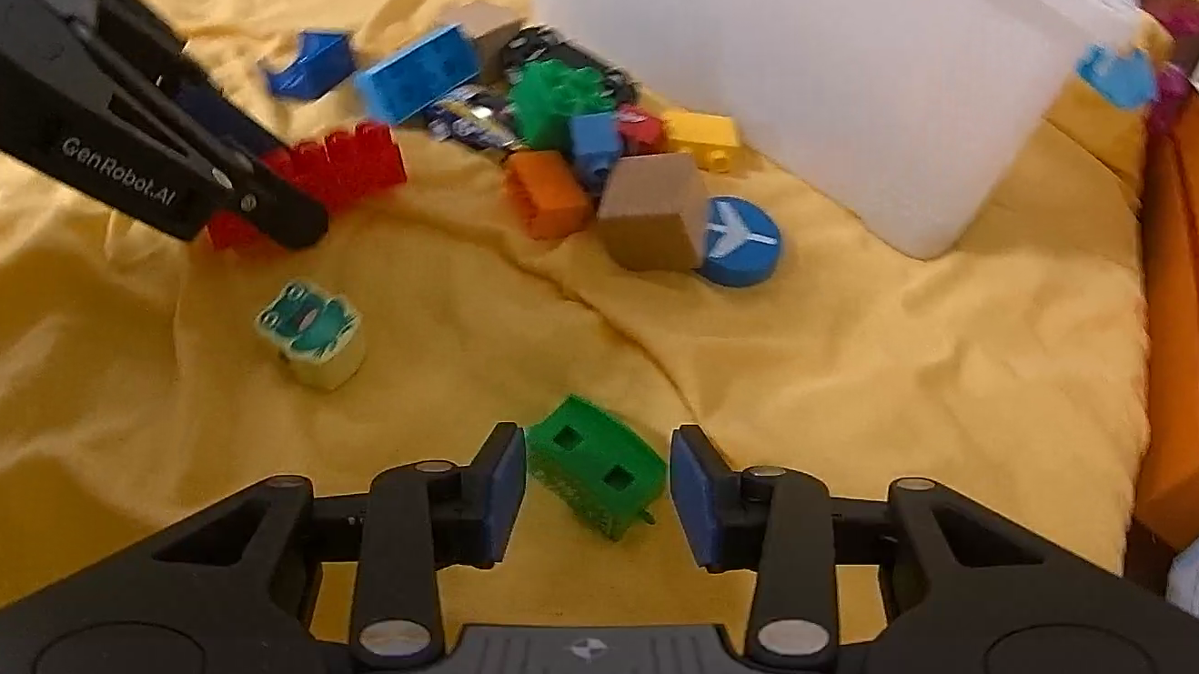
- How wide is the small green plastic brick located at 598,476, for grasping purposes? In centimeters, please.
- 2.6 cm
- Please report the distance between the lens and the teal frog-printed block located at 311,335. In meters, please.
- 0.182 m
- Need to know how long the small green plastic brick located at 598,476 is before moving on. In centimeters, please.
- 3.8 cm
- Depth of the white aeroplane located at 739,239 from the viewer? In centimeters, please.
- 23.9 cm
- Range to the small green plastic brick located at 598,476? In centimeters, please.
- 16.7 cm
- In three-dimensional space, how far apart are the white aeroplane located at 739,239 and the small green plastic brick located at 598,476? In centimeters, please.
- 10.9 cm
